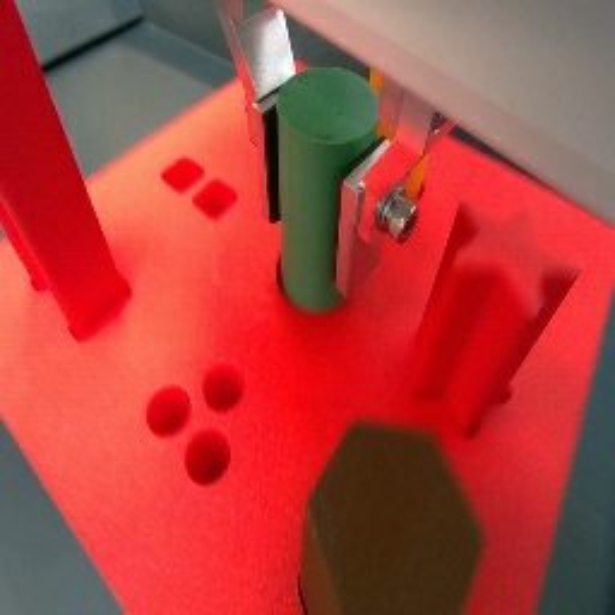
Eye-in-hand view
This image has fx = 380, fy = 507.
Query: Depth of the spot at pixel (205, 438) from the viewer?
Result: That's 133 mm.
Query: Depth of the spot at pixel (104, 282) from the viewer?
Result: That's 147 mm.
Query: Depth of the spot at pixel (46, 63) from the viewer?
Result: That's 351 mm.
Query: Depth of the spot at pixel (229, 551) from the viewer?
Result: That's 113 mm.
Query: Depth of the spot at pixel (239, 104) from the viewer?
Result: That's 237 mm.
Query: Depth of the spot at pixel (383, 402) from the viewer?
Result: That's 138 mm.
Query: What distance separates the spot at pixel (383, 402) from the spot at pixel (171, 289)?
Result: About 95 mm, straight-line.
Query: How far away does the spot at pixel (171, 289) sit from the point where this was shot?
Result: It's roughly 162 mm from the lens.
